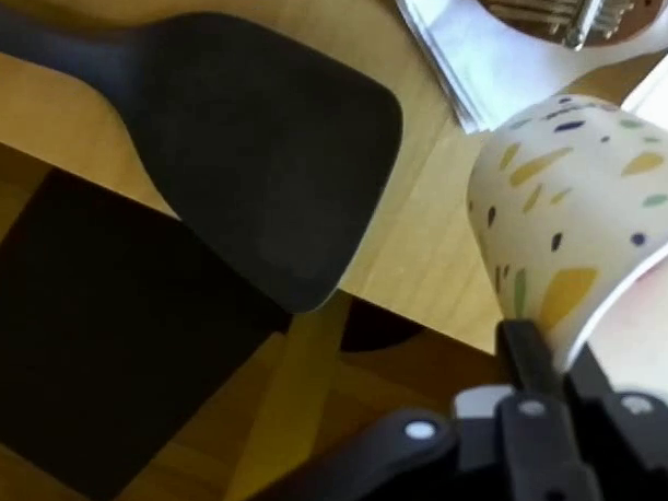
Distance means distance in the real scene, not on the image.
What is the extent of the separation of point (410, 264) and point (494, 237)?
14.5cm

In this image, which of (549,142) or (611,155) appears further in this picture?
(549,142)

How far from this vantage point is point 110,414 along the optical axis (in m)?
1.373

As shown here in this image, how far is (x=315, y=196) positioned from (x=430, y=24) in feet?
0.245

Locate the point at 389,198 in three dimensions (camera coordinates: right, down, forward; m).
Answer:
(0.023, -0.021, 0.328)

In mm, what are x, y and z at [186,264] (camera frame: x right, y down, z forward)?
(-217, 21, 1217)

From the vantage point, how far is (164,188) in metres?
0.320

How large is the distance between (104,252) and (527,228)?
3.667 ft

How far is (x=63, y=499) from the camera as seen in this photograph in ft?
4.863

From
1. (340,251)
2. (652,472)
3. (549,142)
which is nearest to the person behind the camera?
(652,472)

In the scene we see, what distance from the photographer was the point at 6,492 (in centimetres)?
149.0

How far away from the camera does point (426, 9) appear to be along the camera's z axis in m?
0.286

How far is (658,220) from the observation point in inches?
5.64

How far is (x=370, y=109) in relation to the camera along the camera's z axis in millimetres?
270

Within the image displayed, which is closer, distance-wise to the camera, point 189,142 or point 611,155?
point 611,155

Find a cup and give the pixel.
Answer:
(611, 194)

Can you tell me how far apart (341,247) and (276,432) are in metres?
0.505

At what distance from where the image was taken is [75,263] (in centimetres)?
124.2
